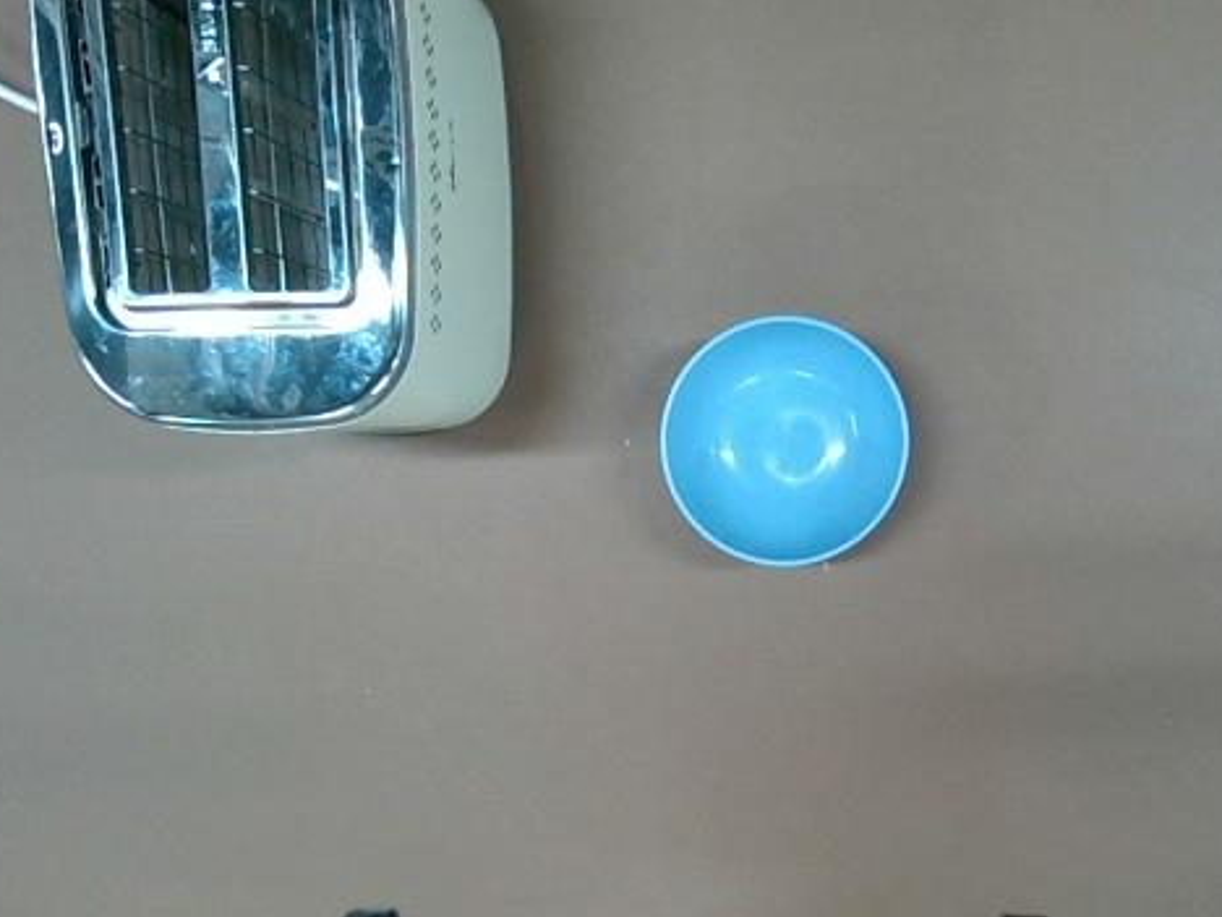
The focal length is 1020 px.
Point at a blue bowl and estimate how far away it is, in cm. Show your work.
Location: (787, 432)
Endpoints: (784, 317), (784, 565)
Span in the image = 565 - 317 = 248 px
Actual span ≈ 13.7 cm
Distance from the camera = focal length * actual span / span in the image = 1020 * 13.7 / 248 = 56.3 cm
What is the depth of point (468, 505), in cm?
60.8
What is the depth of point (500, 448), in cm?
60.3
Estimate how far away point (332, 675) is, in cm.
62.5
